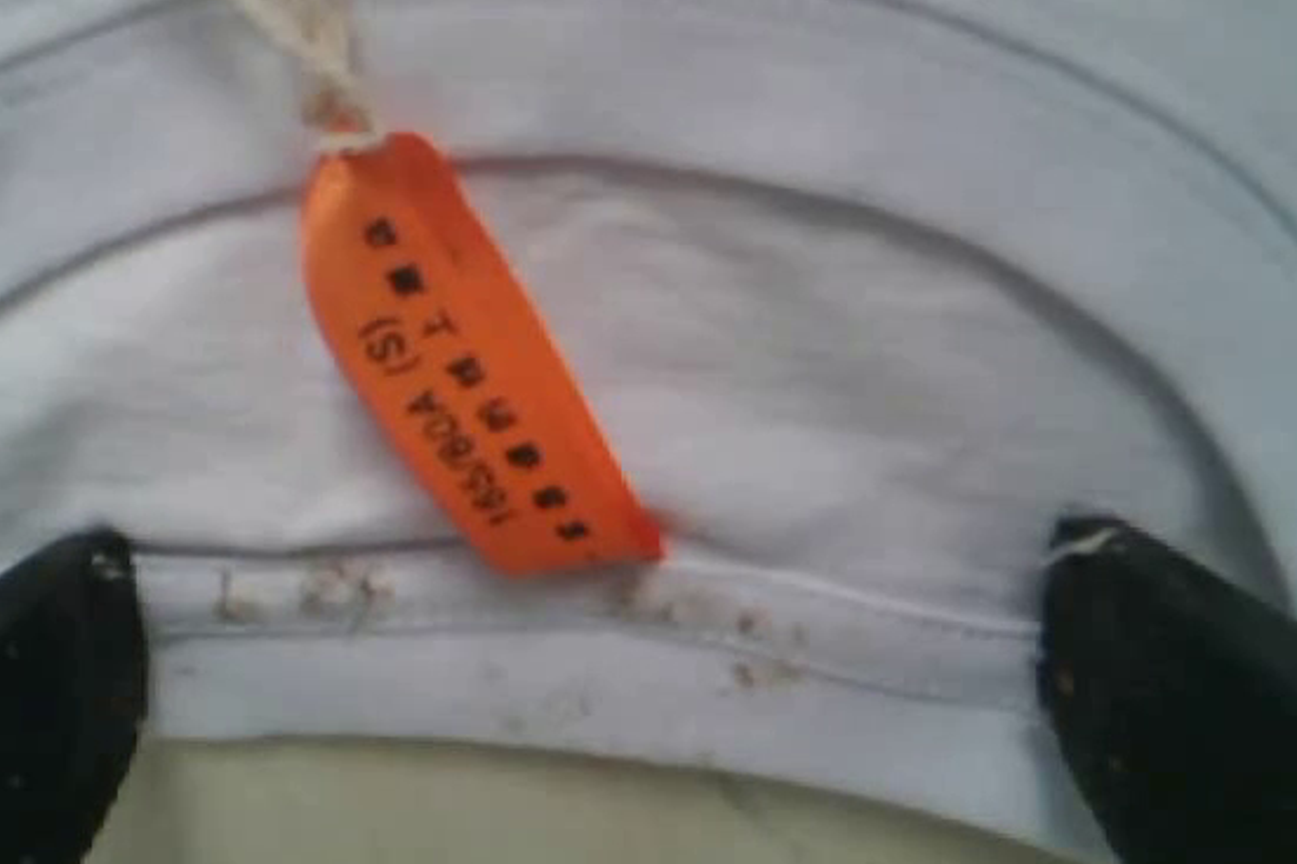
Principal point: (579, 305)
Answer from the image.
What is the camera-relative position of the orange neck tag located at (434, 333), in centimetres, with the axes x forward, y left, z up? 9.6, 1.2, -0.2
